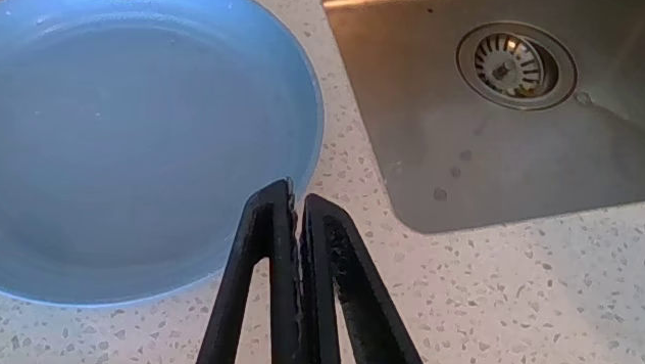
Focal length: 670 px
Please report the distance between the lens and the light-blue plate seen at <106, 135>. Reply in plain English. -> Its depth is about 31.6 centimeters.
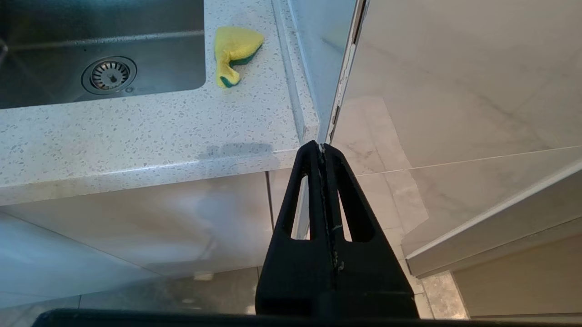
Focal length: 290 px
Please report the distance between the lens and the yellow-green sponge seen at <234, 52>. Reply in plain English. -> Its depth is about 34.6 centimeters.
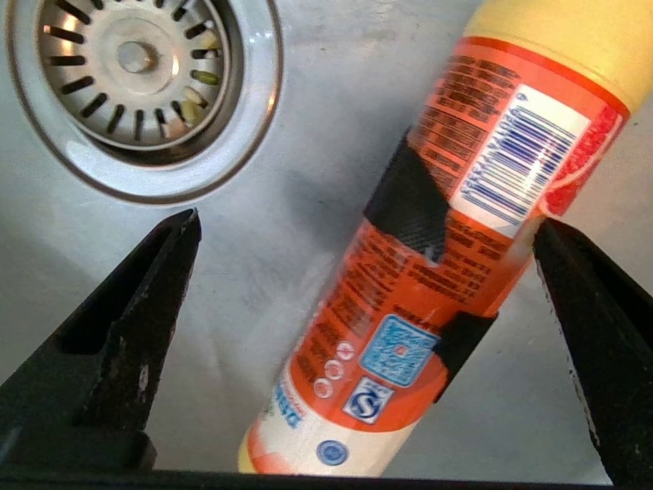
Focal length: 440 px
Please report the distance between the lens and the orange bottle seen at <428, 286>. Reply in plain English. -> Its depth is about 12.7 centimeters.
